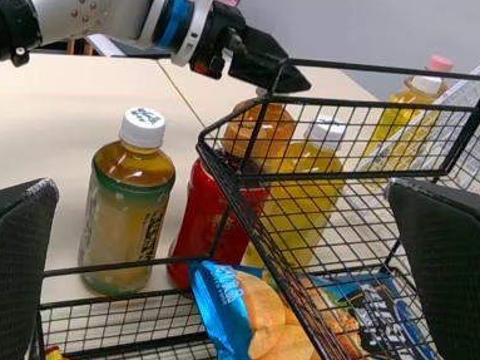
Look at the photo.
<question>Please tell me the depth of the white cap at [142, 131] as seen from the camera. Give it in meters.</question>
<answer>0.317</answer>
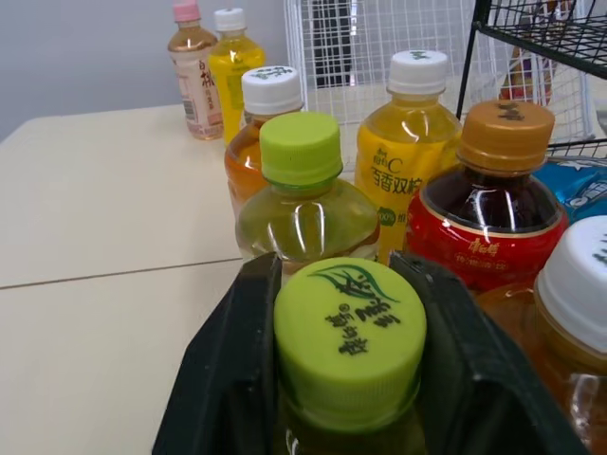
<question>Please tell me the depth of the white cap at [418, 71] as seen from the camera. Give it in meters.</question>
<answer>0.182</answer>
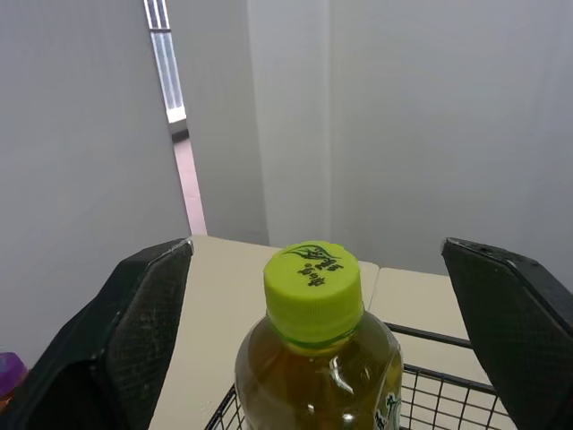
<question>Please tell me the depth of the lime cap at [313, 293] as seen from the camera. Give it in meters.</question>
<answer>0.097</answer>
